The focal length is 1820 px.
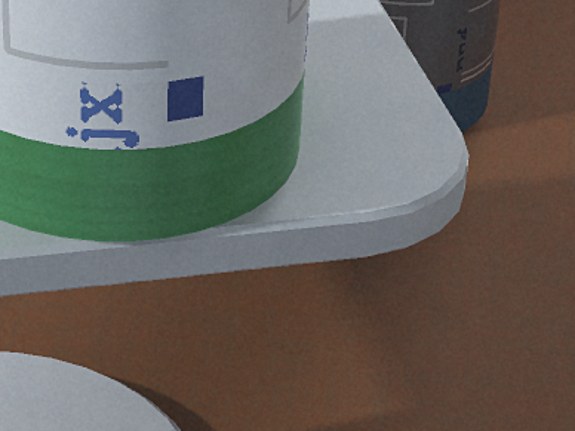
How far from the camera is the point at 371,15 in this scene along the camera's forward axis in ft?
1.02

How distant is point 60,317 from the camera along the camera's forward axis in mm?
427

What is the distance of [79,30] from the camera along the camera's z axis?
0.23m

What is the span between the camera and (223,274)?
0.44 metres

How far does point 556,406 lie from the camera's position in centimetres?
40.9

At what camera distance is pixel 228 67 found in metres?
0.24

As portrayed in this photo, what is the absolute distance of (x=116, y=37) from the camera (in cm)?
23.4
